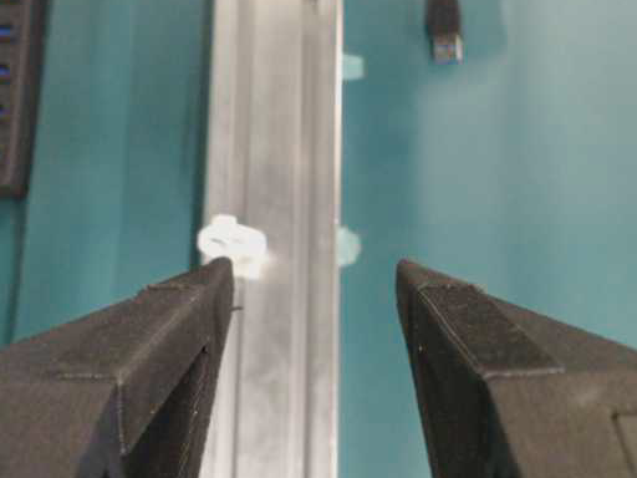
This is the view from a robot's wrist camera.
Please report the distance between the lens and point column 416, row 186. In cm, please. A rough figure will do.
38 cm.

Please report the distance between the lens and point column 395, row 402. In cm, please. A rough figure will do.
36 cm.

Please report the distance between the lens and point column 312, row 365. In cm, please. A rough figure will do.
34 cm.

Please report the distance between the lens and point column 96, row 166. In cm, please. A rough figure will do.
38 cm.

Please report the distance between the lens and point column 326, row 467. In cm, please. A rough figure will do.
33 cm.

